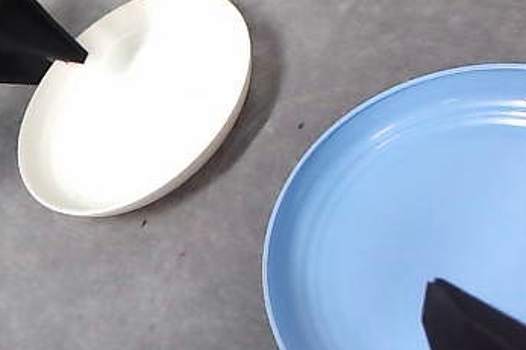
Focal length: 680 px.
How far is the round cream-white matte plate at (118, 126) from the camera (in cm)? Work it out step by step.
Actual span ≈ 19.5 cm
Edge pixels: (39, 201), (234, 6)
Span in pixels = √((234 - 39)² + (201 - 6)²) = 276 px
Distance from the camera = focal length × actual span / span in pixels = 680 × 19.5 / 276 = 48.0 cm
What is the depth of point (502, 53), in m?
0.383
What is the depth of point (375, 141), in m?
0.378
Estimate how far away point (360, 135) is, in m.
0.380
